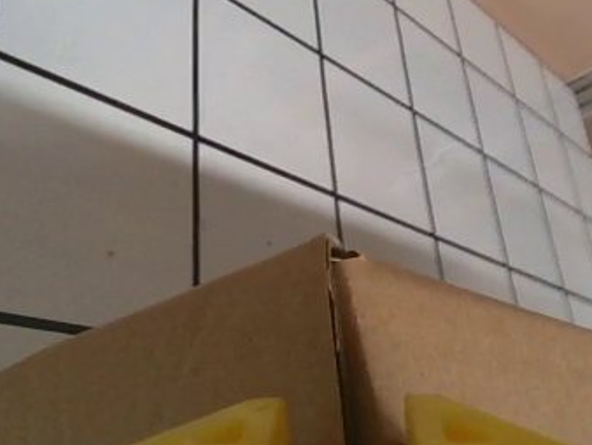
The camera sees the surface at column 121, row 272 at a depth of 11 inches.
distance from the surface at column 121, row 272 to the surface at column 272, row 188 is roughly 4 inches
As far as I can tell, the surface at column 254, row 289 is 5 inches from the camera.
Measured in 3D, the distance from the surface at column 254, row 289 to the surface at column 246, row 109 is 10 inches.
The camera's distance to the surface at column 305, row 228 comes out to 14 inches.
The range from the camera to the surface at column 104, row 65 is 12 inches.
